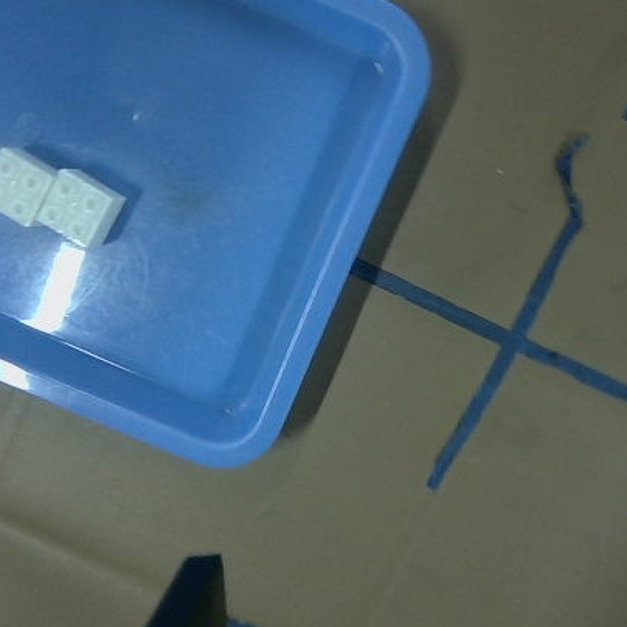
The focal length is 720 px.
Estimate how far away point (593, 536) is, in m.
0.429
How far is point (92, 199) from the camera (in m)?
0.388
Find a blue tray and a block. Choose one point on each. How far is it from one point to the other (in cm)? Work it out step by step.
Blue tray: pixel (236, 89), depth ≈ 39.2 cm
Block: pixel (19, 179), depth ≈ 38.7 cm
Gap across the image ≈ 12.7 cm
Depth gap = 39.2 - 38.7 = 0.5 cm
Distance = √(gap across the image² + depth gap²) = √(12.7² + 0.5²) = 12.7 cm
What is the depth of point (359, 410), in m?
0.421
